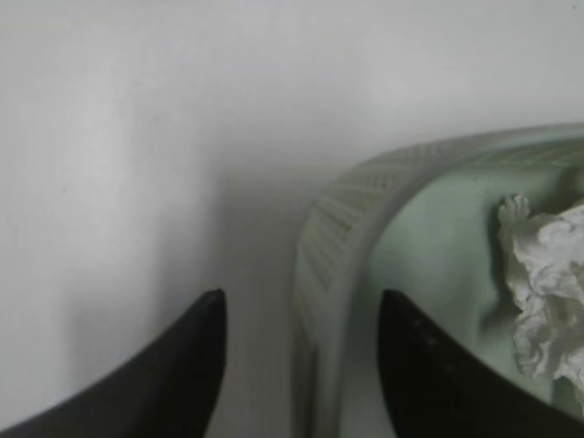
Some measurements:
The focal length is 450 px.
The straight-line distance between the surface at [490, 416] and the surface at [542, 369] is 11.3 centimetres.
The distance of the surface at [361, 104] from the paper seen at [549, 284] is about 9.3 centimetres.
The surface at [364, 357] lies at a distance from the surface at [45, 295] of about 11.5 centimetres.
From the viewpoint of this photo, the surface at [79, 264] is 16.0 centimetres away.
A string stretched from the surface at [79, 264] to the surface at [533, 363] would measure 16.5 centimetres.
